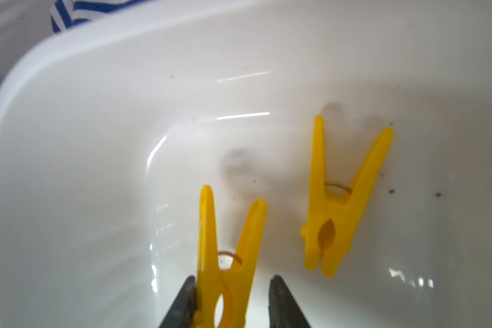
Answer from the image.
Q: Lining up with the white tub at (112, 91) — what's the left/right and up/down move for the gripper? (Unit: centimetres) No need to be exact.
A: left: 4 / up: 7
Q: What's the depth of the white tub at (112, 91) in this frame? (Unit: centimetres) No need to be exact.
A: 8
